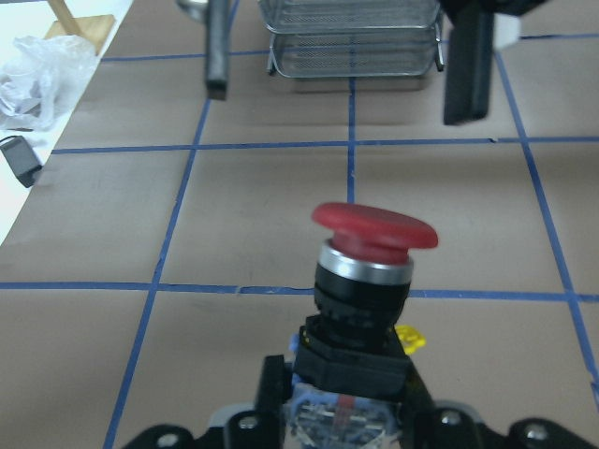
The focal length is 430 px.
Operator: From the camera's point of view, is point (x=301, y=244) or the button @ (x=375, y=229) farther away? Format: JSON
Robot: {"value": "point (x=301, y=244)"}
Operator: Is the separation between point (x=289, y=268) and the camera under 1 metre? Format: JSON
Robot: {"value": true}
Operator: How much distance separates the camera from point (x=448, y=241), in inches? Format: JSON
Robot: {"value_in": 20.7}
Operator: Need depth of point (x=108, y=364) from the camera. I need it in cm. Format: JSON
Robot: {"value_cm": 48.2}
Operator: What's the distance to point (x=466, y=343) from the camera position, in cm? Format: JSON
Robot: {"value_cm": 45.4}
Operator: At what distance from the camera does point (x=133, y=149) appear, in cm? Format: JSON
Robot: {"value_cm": 67.7}
